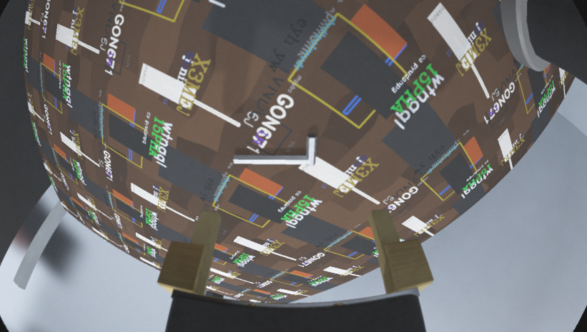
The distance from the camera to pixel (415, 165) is 0.16m.
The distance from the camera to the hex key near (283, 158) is 0.15m.
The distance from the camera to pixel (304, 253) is 0.26m.
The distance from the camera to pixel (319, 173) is 0.17m.
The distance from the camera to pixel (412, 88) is 0.12m.
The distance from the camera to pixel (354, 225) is 0.21m.
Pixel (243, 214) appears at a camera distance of 0.21m.
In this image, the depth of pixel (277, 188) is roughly 0.18m.
